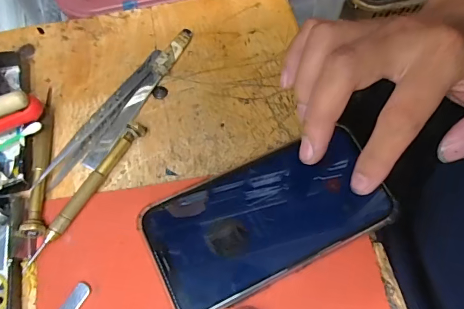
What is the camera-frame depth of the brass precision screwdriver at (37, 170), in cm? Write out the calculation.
Edges: (48, 91), (34, 237)
Real size across the view ≈ 9.7 cm
Size in the image = √((48 − 34)² + (237 − 91)²) = 147 px
Focal length ≈ 390 px
Distance = focal length × real size ÷ size in the image = 390 × 9.7 ÷ 147 = 25.7 cm
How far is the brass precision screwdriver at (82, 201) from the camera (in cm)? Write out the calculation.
Edges: (142, 125), (26, 265)
Real size across the view ≈ 11.8 cm
Size in the image = √((142 − 26)² + (265 − 125)²) = 182 px
Distance = focal length × real size ÷ size in the image = 390 × 11.8 ÷ 182 = 25.3 cm
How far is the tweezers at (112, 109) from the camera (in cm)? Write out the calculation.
Edges: (190, 30), (49, 192)
Real size across the view ≈ 15.1 cm
Size in the image = √((190 − 49)² + (192 − 30)²) = 215 px
Distance = focal length × real size ÷ size in the image = 390 × 15.1 ÷ 215 = 27.4 cm
